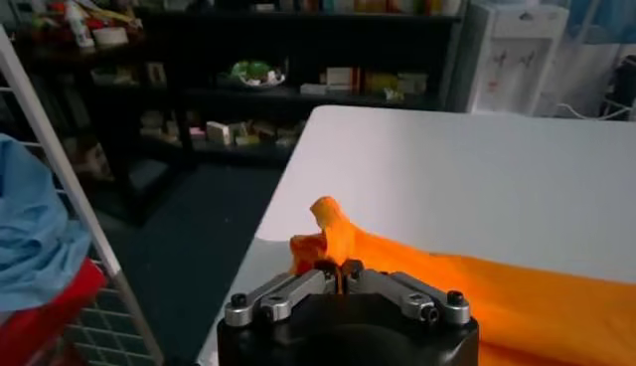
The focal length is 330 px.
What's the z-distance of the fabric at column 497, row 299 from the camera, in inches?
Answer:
I'd estimate 10.3 inches.
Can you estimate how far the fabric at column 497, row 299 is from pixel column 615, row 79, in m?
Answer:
My estimate is 1.940 meters.
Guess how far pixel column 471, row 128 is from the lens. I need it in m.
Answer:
About 0.541 meters from the camera.
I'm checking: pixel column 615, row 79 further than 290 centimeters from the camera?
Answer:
no
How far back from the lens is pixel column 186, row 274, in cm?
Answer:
Maybe 127.8 centimeters.
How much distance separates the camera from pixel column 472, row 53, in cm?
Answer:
Its depth is about 140.5 centimeters.
